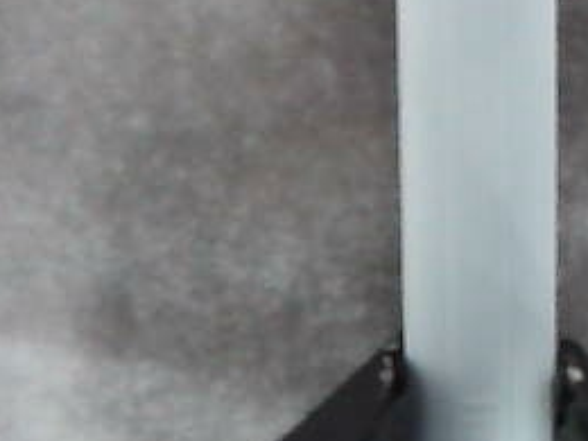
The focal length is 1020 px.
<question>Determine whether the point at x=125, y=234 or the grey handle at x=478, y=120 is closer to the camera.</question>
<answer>the grey handle at x=478, y=120</answer>
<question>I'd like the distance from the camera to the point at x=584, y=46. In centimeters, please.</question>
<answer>approximately 13.0 cm</answer>
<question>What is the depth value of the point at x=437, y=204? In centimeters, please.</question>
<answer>approximately 11.2 cm</answer>
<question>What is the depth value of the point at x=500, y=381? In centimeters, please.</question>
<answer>approximately 11.3 cm</answer>
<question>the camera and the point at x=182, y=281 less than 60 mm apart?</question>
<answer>no</answer>
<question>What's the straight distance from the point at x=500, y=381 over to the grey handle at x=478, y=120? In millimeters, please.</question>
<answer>approximately 29 mm</answer>
